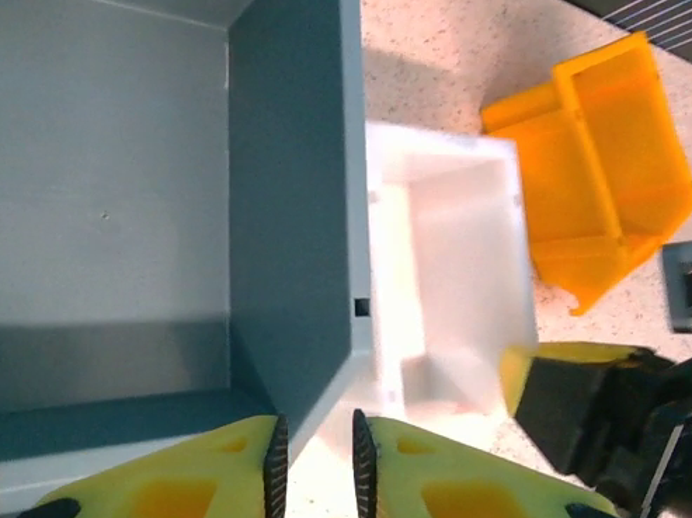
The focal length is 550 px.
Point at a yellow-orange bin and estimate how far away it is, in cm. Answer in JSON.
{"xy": [625, 195], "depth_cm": 45.1}
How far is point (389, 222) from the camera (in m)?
0.360
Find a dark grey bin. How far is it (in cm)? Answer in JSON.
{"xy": [115, 216], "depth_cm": 26.9}
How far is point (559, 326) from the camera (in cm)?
43.6
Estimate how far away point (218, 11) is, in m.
0.284
